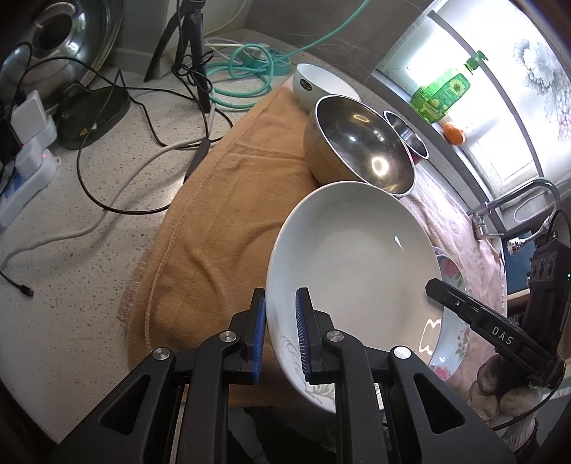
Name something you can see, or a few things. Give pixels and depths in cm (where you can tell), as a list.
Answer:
- white plate (353, 257): 17.1 cm
- brown towel (228, 199): 20.4 cm
- small white bowl (316, 83)

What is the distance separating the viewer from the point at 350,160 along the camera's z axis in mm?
235

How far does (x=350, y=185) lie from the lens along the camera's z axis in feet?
0.54

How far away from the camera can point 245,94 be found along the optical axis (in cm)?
30.8

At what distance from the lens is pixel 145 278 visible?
14.7 cm

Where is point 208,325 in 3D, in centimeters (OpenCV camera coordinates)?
(-5.9, 7.2, 16.2)

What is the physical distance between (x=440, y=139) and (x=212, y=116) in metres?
0.58

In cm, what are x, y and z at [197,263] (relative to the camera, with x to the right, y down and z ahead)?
(-7.0, 2.1, 17.4)

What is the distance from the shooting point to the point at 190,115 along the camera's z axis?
0.863ft

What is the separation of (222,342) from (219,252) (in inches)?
4.65

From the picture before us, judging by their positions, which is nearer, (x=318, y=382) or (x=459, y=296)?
(x=318, y=382)

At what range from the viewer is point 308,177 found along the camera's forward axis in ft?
0.82

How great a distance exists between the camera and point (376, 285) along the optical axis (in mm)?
172

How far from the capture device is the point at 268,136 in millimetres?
248

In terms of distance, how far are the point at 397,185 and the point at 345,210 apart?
0.373 ft

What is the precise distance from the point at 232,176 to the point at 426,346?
252mm

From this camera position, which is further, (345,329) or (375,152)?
(375,152)
